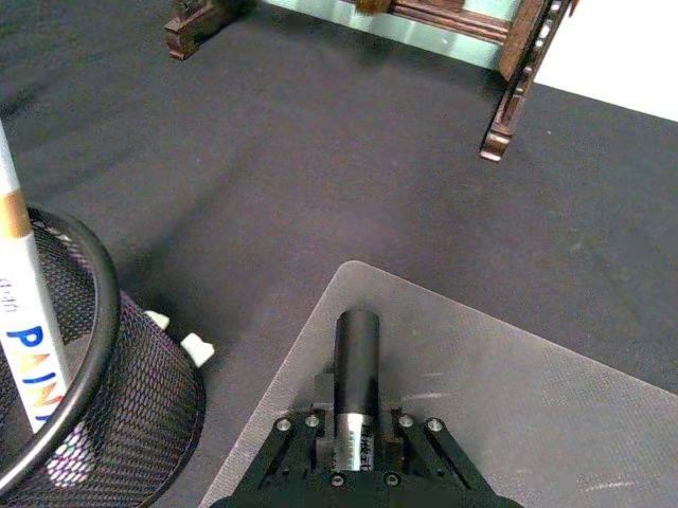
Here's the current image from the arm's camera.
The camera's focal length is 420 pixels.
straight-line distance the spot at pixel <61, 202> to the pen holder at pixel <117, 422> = 7.1 in
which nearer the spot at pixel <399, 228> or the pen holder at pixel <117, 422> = The pen holder at pixel <117, 422>
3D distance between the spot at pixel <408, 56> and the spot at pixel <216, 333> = 10.4 in
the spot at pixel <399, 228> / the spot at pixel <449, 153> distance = 2.8 in
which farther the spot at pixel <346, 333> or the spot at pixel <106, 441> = The spot at pixel <346, 333>
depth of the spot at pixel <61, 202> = 9.7 in
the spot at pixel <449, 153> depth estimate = 10.7 in
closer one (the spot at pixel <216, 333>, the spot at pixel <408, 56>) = The spot at pixel <216, 333>
